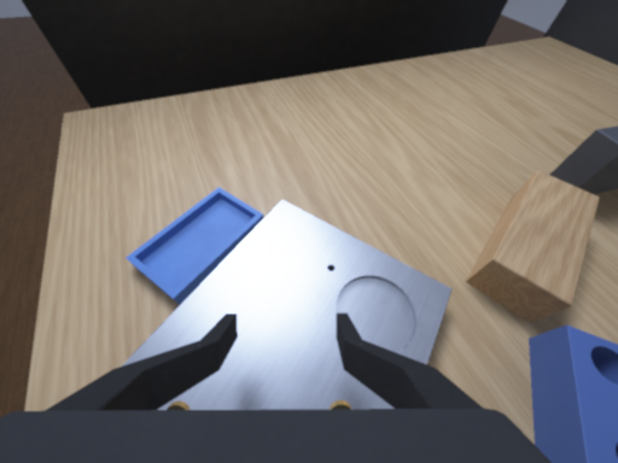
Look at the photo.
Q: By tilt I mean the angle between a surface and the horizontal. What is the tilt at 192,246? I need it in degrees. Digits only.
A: 0
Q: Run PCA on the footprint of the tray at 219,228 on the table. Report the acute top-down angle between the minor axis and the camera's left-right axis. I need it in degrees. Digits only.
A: 31
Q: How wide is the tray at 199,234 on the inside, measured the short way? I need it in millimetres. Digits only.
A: 45
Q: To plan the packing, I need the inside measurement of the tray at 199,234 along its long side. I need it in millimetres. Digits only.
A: 85
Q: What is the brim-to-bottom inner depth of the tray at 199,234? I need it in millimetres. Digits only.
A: 9
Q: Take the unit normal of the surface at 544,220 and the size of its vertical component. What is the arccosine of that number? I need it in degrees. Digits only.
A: 0
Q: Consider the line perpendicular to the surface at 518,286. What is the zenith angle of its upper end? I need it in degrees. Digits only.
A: 90
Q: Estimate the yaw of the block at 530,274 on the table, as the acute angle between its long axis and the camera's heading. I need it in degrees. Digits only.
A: 37
